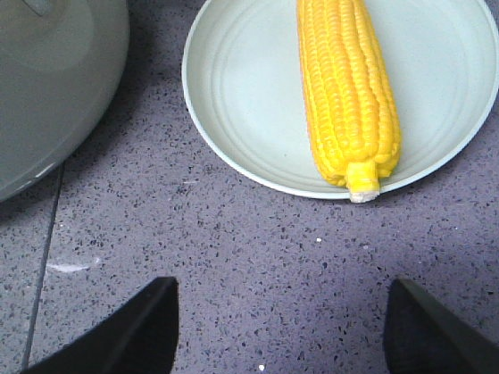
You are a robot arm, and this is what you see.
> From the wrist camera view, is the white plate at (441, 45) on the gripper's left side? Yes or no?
No
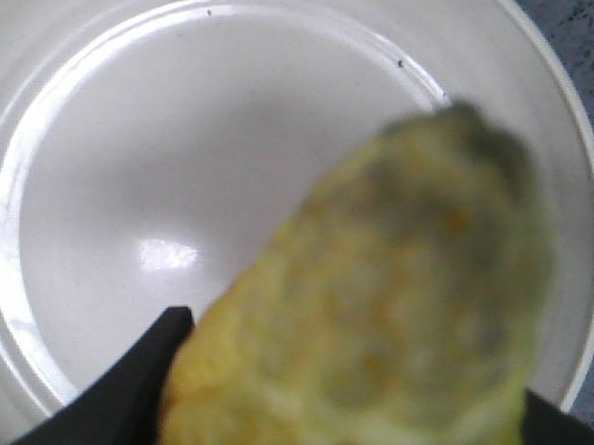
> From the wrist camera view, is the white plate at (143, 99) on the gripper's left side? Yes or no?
Yes
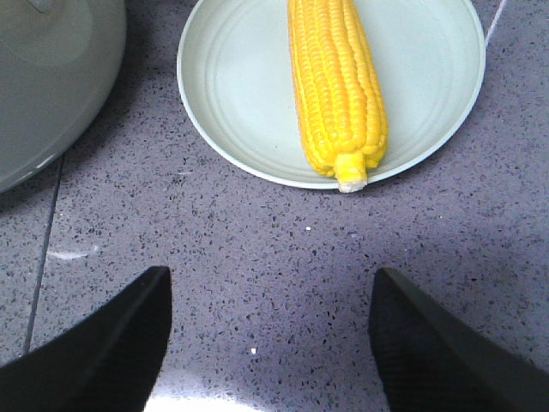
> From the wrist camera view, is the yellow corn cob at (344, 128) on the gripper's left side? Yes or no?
No
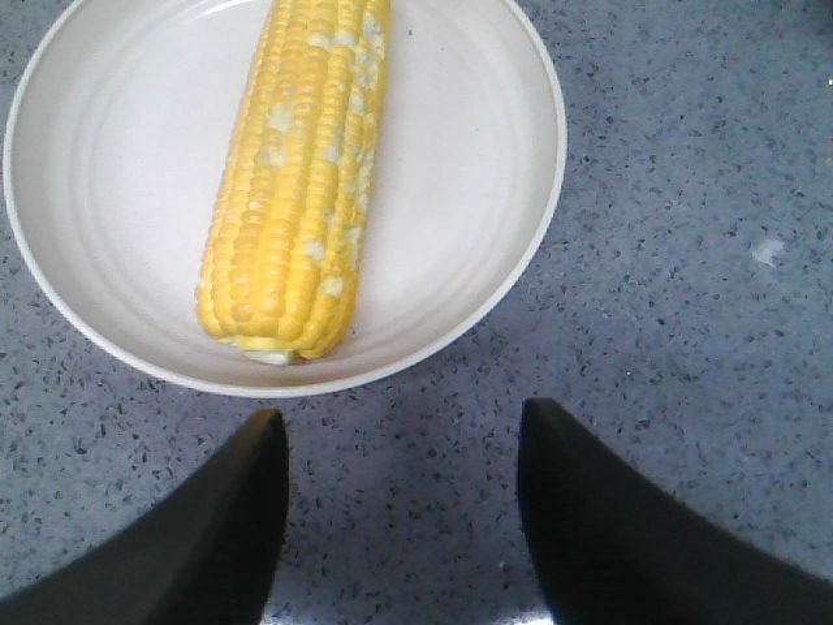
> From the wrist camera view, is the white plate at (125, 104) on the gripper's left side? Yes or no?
Yes
